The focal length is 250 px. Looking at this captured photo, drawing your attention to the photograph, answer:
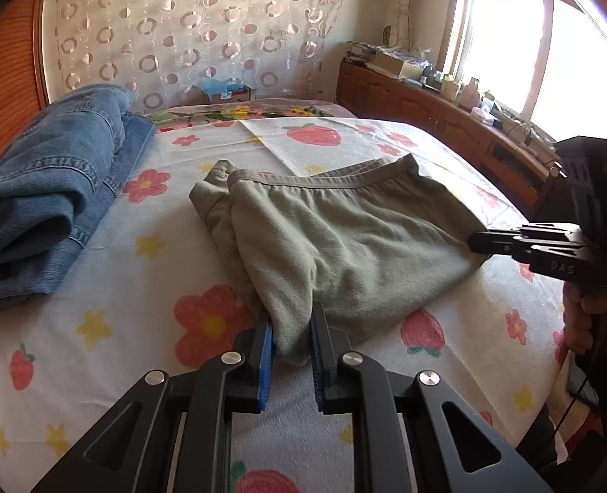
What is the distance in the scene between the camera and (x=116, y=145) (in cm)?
18.0

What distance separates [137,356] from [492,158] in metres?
1.506

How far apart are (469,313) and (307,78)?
2256mm

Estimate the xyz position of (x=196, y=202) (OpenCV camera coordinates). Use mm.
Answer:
(-78, -33, 171)

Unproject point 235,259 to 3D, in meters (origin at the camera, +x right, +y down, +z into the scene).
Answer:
(-0.041, 0.008, 0.150)

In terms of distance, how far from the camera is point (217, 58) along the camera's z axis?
1456 millimetres

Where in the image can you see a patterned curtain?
(197,38)

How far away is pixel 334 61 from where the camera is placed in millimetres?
1809

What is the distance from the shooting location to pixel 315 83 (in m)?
1.907

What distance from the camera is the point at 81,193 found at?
0.351 ft

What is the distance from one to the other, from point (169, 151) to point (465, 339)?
353 mm

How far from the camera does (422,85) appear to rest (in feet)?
4.533

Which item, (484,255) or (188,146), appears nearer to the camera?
(484,255)

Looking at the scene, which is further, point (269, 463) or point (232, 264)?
point (232, 264)

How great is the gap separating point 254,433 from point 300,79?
2303 millimetres

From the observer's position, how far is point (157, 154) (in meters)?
0.255

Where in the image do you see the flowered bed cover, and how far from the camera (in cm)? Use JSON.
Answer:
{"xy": [136, 302], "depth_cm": 13.1}

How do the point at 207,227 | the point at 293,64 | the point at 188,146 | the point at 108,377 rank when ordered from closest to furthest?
the point at 108,377 → the point at 207,227 → the point at 188,146 → the point at 293,64

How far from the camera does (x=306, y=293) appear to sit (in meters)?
0.115
